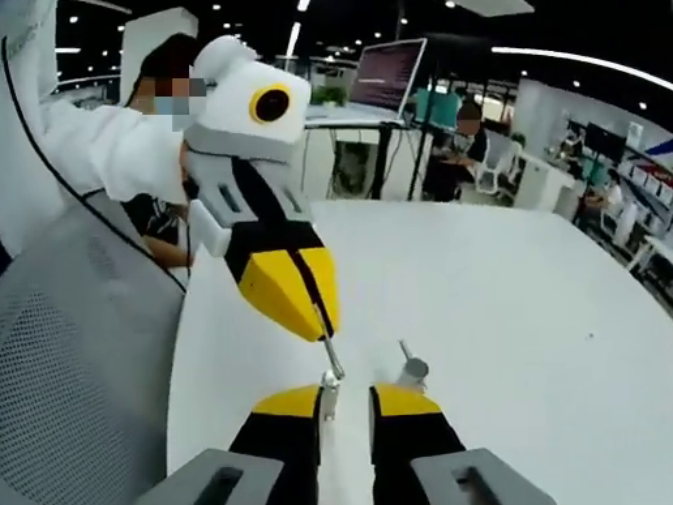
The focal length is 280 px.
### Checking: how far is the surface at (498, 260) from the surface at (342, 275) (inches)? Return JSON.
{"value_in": 12.3}

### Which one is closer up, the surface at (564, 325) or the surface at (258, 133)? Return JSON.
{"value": "surface at (258, 133)"}

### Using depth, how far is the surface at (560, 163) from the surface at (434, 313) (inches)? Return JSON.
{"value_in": 183.0}

